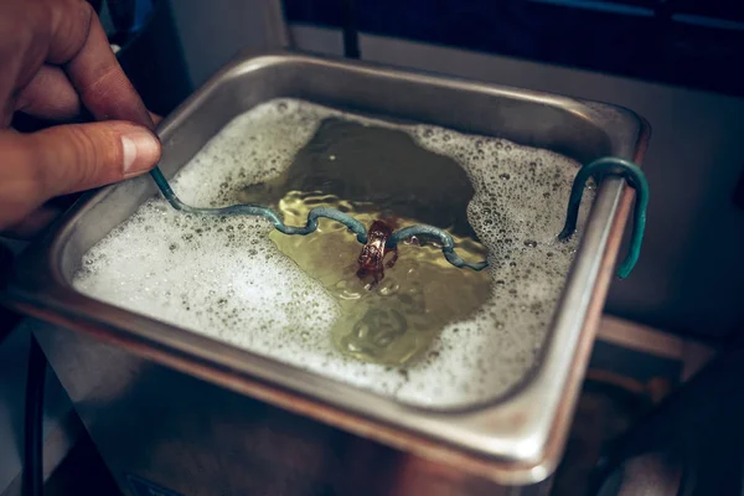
Compute the depth of the green patinated wire @ column 440, row 234 in camera coordinates. Reply in plain English. Roughly 12.9 inches from the viewpoint.
camera to the spot at pixel column 246, row 185 distance pls
Reply in plain English. I'd estimate 14.9 inches.
Depth of the spot at pixel column 558, row 155 from the viewer? Reply in plain English. Estimated at 14.7 inches.
How far into the scene is the spot at pixel column 234, row 220, counting from the camera? Reply in plain English. 14.2 inches.
I'd like the distance from the camera to the spot at pixel column 433, row 5. Reply in plain English. Estimated at 16.0 inches.
